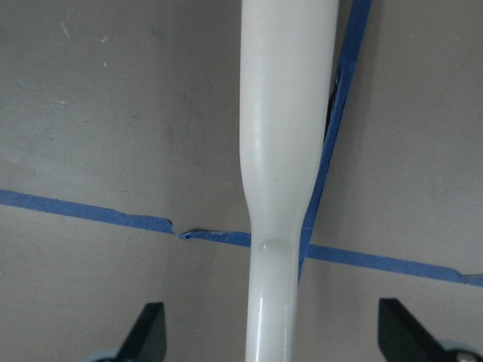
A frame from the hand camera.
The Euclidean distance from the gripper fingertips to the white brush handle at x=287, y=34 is 4.7 in.
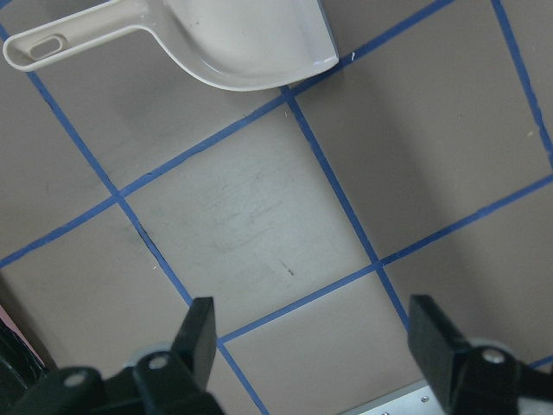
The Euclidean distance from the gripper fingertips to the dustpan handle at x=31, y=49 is 14.9 in.
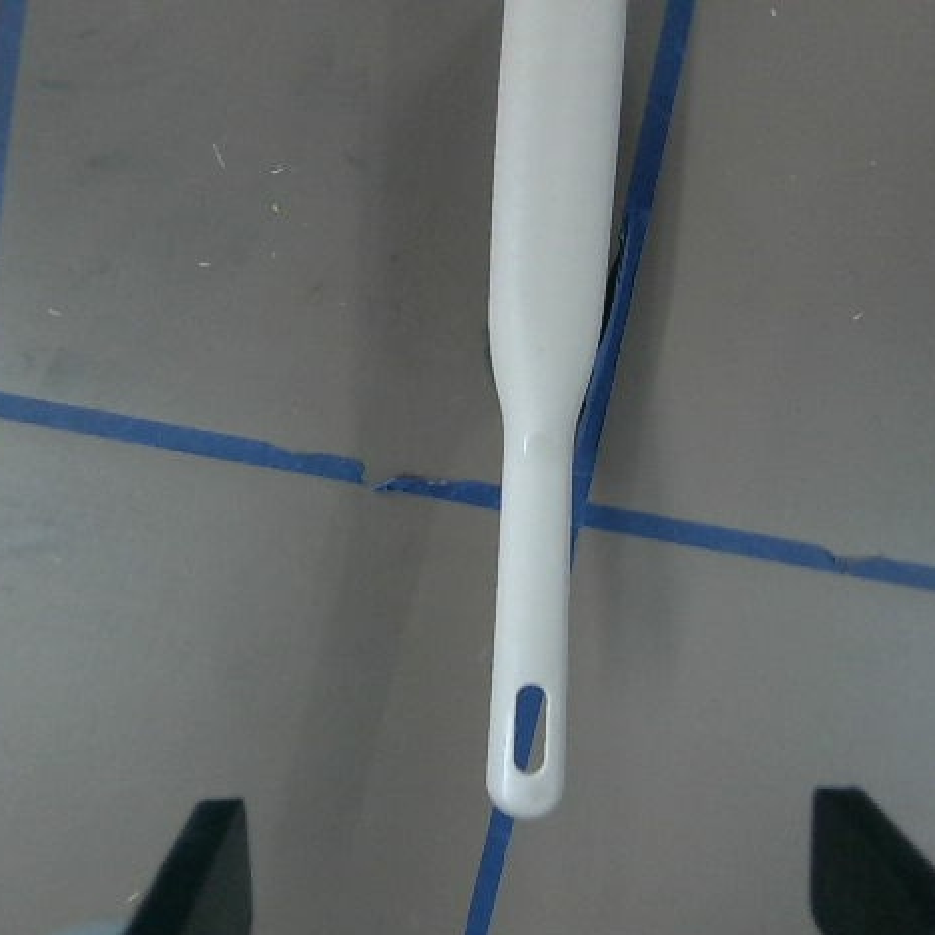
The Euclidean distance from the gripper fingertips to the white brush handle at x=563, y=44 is 9.3 in.
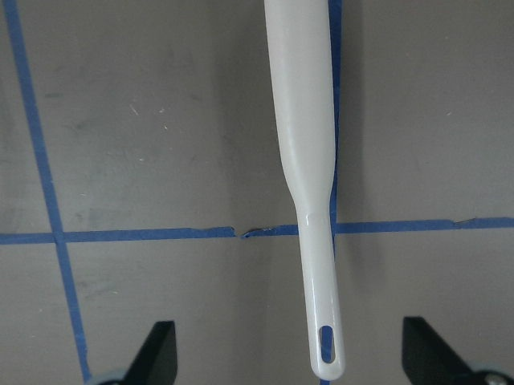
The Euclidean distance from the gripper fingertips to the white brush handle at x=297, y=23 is 7.0 in.
